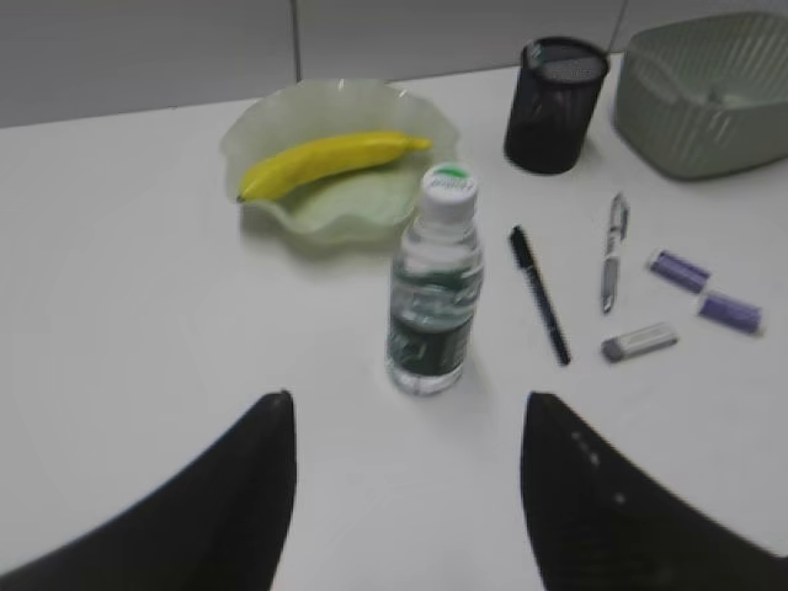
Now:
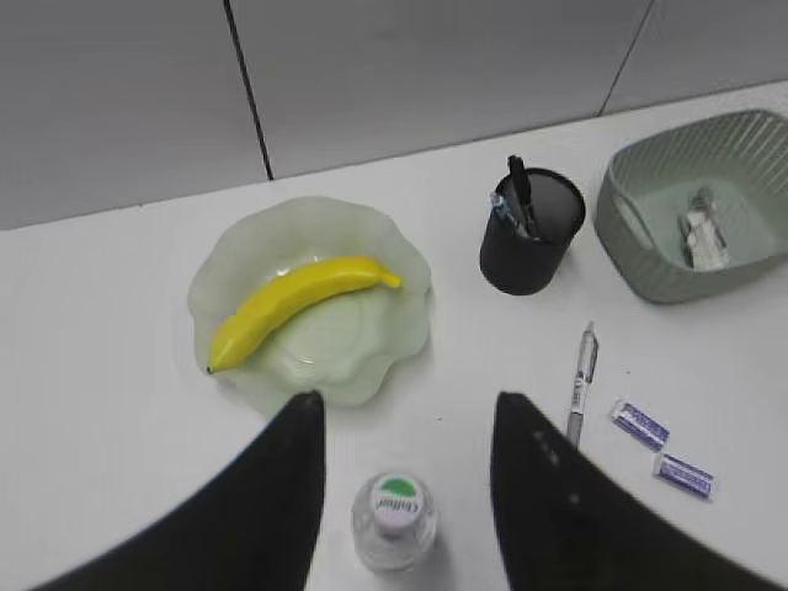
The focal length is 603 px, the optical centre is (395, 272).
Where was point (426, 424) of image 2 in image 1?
hidden
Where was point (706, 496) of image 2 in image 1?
[754, 330]
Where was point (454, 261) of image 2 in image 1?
[479, 149]
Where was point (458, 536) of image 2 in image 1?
[497, 360]
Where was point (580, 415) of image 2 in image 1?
[616, 263]
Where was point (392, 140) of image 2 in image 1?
[415, 60]
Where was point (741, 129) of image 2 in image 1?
[742, 32]
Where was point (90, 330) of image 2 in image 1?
[117, 191]
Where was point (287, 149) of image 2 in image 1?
[318, 55]
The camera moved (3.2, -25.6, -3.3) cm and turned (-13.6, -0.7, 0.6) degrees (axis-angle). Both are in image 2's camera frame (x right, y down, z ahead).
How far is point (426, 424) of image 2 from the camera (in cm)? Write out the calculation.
In image 1: hidden, so can't triangulate
Depth ≈ 53.0 cm
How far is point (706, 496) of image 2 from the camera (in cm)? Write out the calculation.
In image 1: (754, 330)
Lens distortion: small
Without the rotation = (754, 330) rotated by (13.6, 0.7, -0.6) degrees = (766, 182)
Parallax in y = 182 − 496 = -314 px
Pixels from centre = 182 − 272 = -90 px
Depth = (focal length × move down − pixels from centre × move ahead) / parallax = (603 × (-25.6) − (-90) × (-3.3)) / (-314) = (-15436.8 − 297) / (-314) = -15733.8 / (-314) = 50.1 cm
